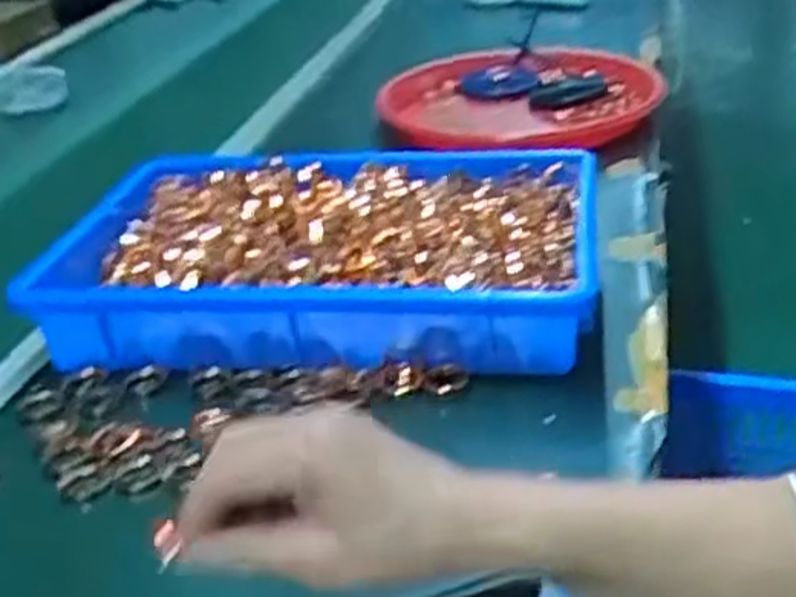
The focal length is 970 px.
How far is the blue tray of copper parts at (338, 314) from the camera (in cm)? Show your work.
Opposite edges: (7, 288), (599, 288)
Physical size ≈ 42.5 cm
Apparent size = 599 − 7 = 592 px
Distance = focal length × physical size / apparent size = 970 × 42.5 / 592 = 69.6 cm
